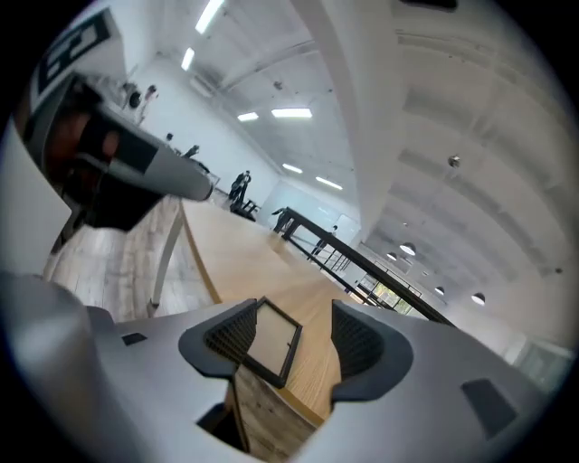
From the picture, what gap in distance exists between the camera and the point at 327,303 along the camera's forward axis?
0.526 m

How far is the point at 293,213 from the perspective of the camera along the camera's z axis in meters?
1.284

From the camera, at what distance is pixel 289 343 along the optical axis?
0.743 feet

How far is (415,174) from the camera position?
2.618m

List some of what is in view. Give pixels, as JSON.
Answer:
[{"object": "table", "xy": [226, 243]}]

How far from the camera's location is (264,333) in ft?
0.721
